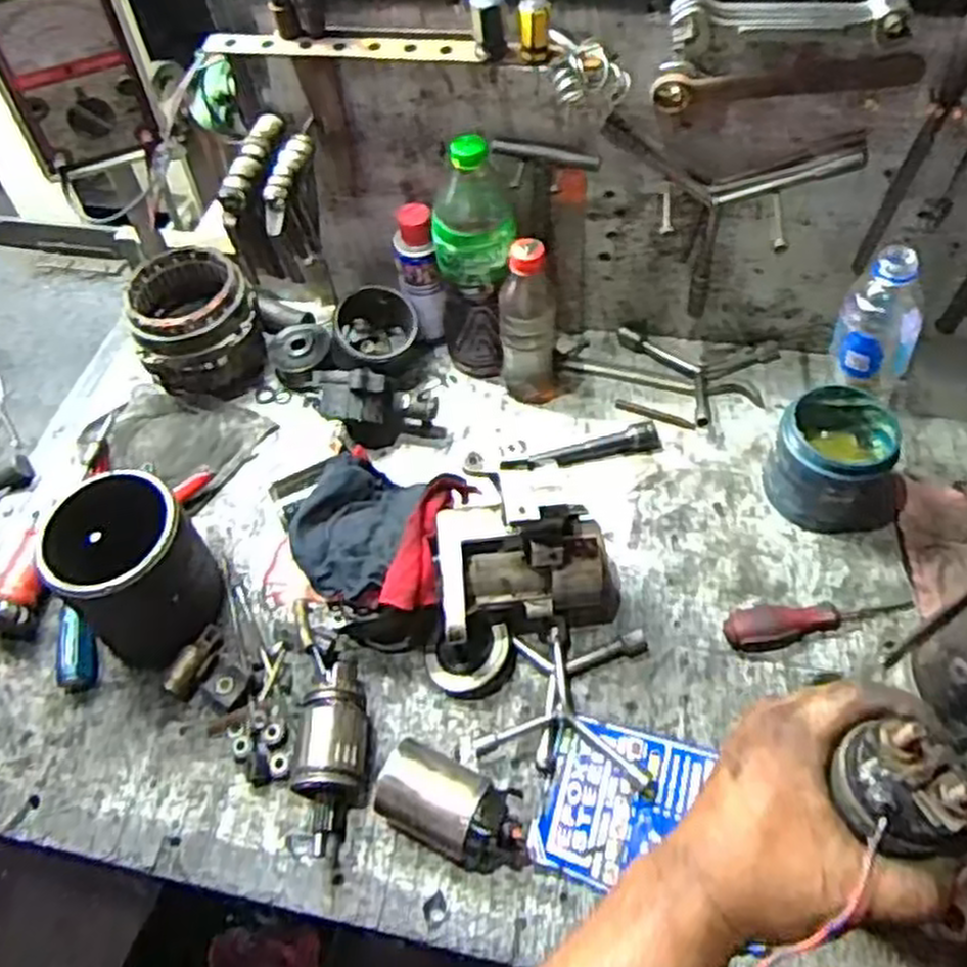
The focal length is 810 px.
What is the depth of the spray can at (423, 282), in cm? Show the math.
Edge pixels: (407, 203), (433, 345)
True size ~ 14.9 cm
Size in the image = sqrt((433 - 407)**2 + (345 - 203)**2) = 144 px
Distance from the camera = focal length * true size / size in the image = 810 * 14.9 / 144 = 83.8 cm
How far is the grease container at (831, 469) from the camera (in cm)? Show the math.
Edge pixels: (831, 384), (831, 535)
True size ~ 13.3 cm
Size in the image = 535 - 384 = 151 px
Distance from the camera = focal length * true size / size in the image = 810 * 13.3 / 151 = 71.3 cm
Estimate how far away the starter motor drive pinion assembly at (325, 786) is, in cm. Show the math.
Edge pixels: (351, 661), (315, 856)
True size ~ 14.8 cm
Size in the image = sqrt((351 - 315)**2 + (856 - 661)**2) = 198 px
Distance from the camera = focal length * true size / size in the image = 810 * 14.8 / 198 = 60.5 cm
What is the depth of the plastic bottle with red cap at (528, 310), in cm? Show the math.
Edge pixels: (525, 238), (529, 402)
True size ~ 15.9 cm
Size in the image = sqrt((529 - 525)**2 + (402 - 238)**2) = 164 px
Distance from the camera = focal length * true size / size in the image = 810 * 15.9 / 164 = 78.5 cm
